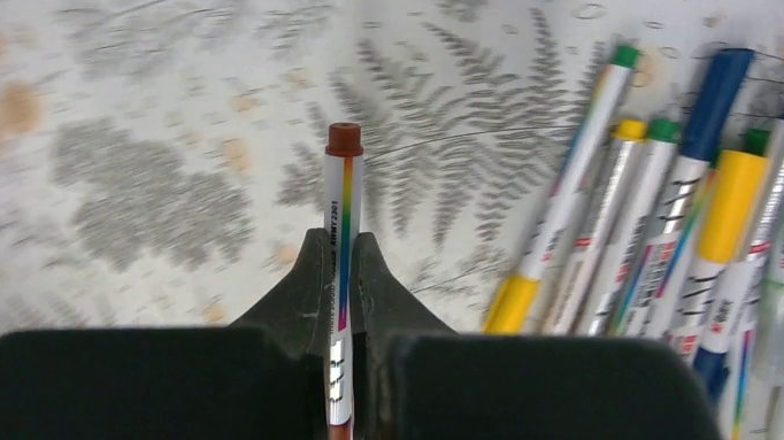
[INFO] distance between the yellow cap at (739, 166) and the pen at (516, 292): 9.4 centimetres
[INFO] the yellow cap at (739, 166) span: 4.1 centimetres
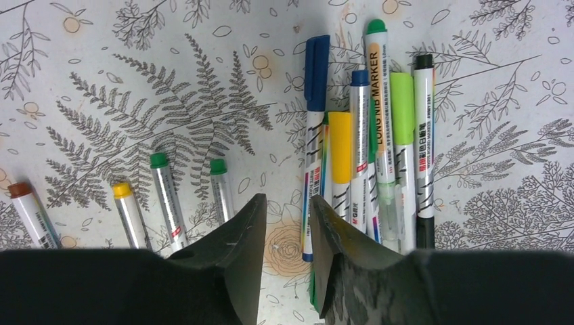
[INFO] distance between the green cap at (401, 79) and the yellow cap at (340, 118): 4.2 centimetres
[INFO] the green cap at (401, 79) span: 4.1 centimetres
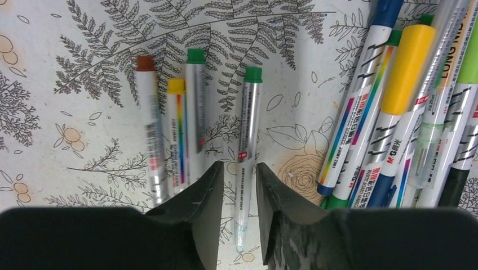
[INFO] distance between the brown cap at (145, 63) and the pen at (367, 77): 11.8 centimetres
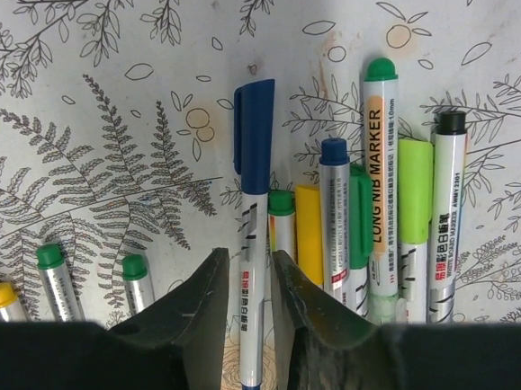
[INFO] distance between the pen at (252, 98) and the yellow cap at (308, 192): 4.2 centimetres
